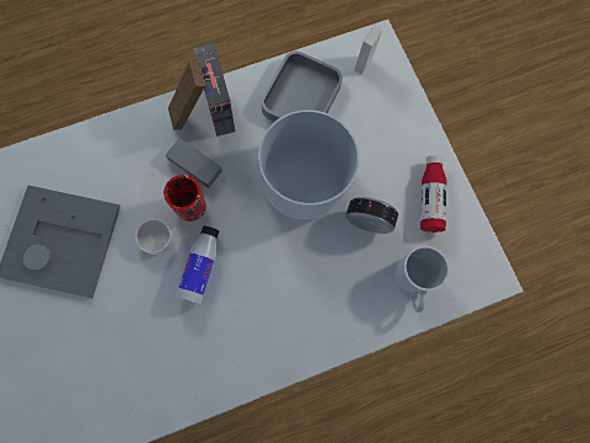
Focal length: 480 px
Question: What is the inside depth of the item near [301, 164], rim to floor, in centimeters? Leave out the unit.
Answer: 11.2

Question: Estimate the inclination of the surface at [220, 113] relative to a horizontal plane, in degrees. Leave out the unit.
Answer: 90

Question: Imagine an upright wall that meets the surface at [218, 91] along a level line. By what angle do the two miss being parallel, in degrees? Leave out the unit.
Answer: 90

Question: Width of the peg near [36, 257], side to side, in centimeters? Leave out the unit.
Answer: 4.4

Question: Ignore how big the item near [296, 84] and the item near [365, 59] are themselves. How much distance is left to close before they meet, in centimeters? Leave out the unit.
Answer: 3.7

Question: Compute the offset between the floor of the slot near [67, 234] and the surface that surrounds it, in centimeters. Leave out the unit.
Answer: 0.8

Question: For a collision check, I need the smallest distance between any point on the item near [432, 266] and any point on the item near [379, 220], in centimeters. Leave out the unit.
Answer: 4.5

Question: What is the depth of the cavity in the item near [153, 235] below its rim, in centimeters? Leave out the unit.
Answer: 2.2

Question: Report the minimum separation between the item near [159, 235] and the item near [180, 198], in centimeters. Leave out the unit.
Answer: 2.5

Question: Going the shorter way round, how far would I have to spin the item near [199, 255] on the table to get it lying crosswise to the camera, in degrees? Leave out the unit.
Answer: 75

